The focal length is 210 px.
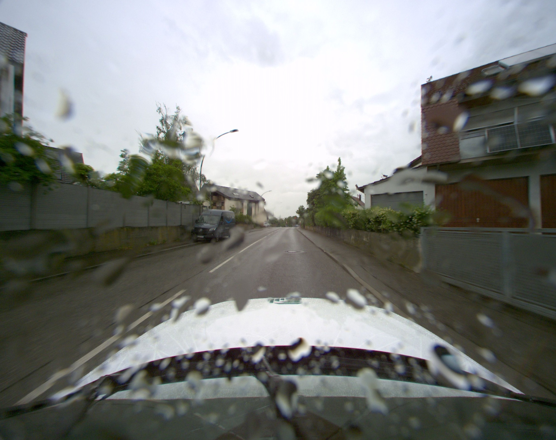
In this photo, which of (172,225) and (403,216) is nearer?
(403,216)

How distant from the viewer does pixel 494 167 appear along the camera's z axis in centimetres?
982

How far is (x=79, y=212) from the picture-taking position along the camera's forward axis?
340 inches

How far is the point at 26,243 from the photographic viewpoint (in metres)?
6.79

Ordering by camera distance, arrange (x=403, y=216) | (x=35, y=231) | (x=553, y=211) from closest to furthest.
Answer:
(x=403, y=216) → (x=35, y=231) → (x=553, y=211)

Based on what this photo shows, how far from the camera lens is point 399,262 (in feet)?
21.4

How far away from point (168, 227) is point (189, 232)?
294cm

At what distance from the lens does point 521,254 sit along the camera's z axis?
3.29 m

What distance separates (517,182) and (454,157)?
3170 mm

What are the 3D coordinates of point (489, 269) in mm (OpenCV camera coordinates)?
(3795, 918, 3799)

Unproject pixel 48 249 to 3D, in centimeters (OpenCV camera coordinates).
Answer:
(-833, 109, 743)

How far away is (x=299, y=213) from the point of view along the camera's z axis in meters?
45.1

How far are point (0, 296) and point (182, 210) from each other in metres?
12.6

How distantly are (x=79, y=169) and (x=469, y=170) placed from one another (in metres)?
17.9

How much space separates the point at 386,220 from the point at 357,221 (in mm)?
3890

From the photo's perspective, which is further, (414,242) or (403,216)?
(403,216)

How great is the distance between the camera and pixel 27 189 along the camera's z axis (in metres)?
6.91

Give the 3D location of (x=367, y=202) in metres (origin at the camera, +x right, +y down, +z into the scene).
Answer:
(5.40, -1.01, 13.13)

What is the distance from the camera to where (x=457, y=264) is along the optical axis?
449 cm

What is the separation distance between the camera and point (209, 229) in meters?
15.8

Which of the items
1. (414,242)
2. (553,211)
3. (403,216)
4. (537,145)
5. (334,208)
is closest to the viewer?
(414,242)

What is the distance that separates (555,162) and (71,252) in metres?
20.1

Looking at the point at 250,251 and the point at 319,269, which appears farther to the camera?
the point at 250,251
